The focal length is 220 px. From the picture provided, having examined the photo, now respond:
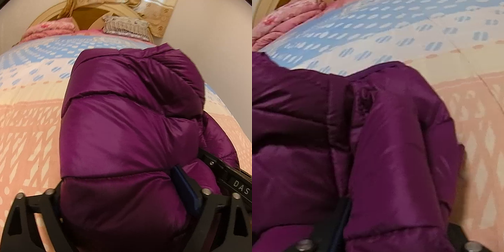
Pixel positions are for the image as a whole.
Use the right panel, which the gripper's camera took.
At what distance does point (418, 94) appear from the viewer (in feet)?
0.432

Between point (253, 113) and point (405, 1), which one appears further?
point (405, 1)

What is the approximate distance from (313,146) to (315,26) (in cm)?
77.8

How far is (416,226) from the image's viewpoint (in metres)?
0.066

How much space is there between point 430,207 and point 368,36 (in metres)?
0.386

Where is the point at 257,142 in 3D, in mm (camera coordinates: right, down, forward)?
(-77, 8, 123)

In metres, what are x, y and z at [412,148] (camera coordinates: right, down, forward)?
(0.015, 0.010, 0.094)

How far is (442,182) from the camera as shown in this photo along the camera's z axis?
0.327 feet

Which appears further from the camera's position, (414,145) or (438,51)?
(438,51)

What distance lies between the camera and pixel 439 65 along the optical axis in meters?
0.235

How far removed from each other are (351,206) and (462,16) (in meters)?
0.364

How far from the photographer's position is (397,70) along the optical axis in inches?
5.78

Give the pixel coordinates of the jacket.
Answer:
(294, 137)

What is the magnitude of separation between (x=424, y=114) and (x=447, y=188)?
4.6 cm

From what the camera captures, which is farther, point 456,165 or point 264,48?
point 264,48

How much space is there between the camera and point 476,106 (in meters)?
0.164

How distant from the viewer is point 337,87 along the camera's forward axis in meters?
0.134

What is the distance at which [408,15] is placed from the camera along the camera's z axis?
16.78 inches
